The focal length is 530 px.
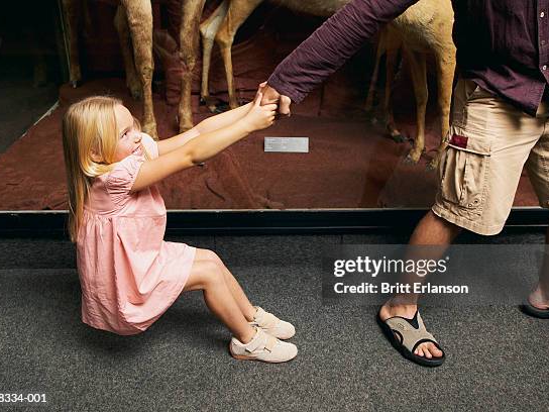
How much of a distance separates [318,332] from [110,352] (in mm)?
811

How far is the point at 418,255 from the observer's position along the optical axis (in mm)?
2005

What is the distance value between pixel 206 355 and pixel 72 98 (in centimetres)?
128

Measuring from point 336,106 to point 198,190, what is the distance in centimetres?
74

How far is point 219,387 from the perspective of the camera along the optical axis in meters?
1.87

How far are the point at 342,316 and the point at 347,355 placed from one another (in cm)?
25

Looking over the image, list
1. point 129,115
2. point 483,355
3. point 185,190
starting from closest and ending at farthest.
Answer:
point 129,115 < point 483,355 < point 185,190

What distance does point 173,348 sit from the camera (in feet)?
6.73

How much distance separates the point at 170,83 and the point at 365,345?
55.6 inches

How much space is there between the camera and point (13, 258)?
2517mm

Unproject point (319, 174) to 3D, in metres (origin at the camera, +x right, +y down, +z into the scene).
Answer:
(0.21, -0.15, 2.50)

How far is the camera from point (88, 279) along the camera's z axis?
68.7 inches

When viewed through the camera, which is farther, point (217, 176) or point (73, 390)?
point (217, 176)

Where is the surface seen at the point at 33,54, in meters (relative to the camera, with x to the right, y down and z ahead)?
(-1.05, -0.66, 2.32)

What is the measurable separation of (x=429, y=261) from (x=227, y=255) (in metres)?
0.98

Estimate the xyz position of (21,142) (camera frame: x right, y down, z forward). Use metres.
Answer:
(-1.21, -0.30, 2.54)

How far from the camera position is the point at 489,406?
5.92 ft

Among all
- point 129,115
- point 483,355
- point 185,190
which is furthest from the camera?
point 185,190

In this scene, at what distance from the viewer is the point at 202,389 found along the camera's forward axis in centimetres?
186

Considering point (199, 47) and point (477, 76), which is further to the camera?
point (199, 47)

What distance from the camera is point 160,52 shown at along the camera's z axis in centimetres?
234

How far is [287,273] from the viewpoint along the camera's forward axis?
2.55 meters
